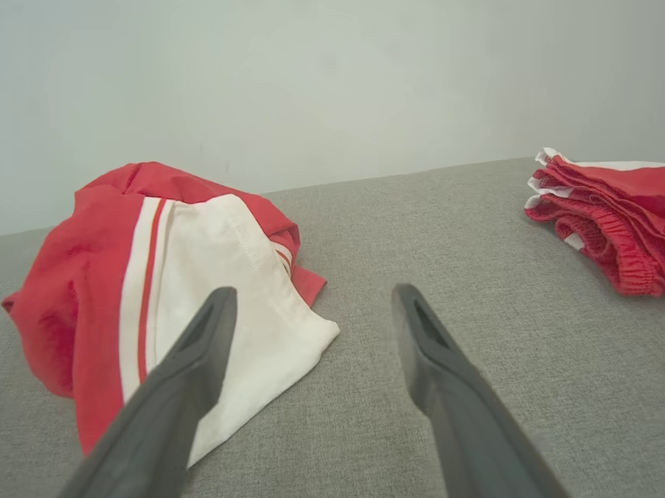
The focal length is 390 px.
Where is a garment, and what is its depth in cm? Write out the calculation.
Location: (146, 250)
Edges: (50, 390), (285, 218)
Size in the image = √((285 − 50)² + (390 − 218)²) = 291 px
Actual size ≈ 17.4 cm
Distance = focal length × actual size ÷ size in the image = 390 × 17.4 ÷ 291 = 23.3 cm
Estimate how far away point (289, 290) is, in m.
0.252
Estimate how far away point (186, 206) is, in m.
0.243
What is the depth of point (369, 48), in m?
0.551
